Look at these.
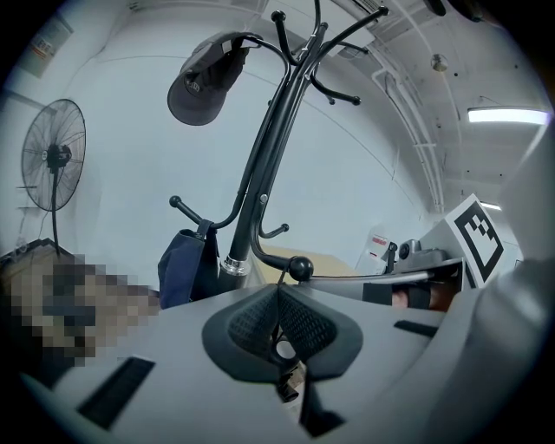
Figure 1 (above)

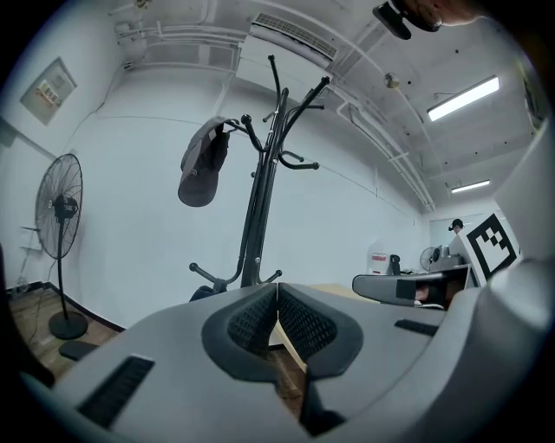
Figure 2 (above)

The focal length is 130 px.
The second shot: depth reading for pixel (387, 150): 1.83 metres.
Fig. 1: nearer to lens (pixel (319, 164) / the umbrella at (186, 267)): The umbrella at (186, 267).
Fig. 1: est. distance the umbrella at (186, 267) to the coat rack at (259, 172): 0.19 metres.
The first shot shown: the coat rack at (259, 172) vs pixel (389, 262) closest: The coat rack at (259, 172).
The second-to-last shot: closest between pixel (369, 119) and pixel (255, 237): Pixel (255, 237).
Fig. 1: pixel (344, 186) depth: 1.42 metres.
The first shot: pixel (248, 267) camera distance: 0.23 metres.
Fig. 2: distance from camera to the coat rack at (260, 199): 0.31 metres.
